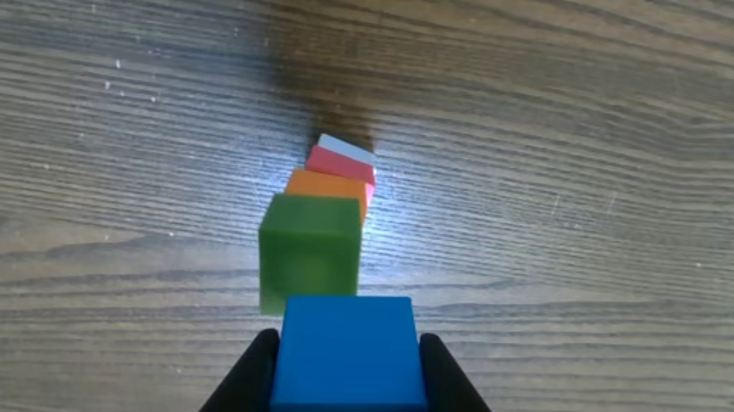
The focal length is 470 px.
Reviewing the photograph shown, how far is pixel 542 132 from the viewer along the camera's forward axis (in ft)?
0.708

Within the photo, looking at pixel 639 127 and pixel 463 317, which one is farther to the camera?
pixel 463 317

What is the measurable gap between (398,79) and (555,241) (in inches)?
4.34

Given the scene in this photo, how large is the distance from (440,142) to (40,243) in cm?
20.3

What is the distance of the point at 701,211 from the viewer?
23.1cm

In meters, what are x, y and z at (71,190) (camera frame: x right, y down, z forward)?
(-0.142, -0.008, 0.218)

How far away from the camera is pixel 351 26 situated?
198mm

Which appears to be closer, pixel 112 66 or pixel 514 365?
pixel 112 66

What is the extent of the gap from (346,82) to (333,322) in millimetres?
138

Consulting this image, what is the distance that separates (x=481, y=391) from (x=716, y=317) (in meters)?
0.127

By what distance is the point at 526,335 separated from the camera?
0.253 m

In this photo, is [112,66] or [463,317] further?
[463,317]

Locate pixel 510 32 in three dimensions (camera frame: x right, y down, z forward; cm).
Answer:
(6.0, -7.3, 20.1)

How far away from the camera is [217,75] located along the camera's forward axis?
203 millimetres

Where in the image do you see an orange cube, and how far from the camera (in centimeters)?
(325, 187), 15.5 centimeters

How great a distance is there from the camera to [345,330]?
0.089 meters

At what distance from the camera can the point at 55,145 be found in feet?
0.692

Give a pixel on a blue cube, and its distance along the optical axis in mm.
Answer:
(348, 373), 80 mm

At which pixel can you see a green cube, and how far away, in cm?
[310,246], 12.3 cm

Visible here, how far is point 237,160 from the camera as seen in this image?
21.6 cm
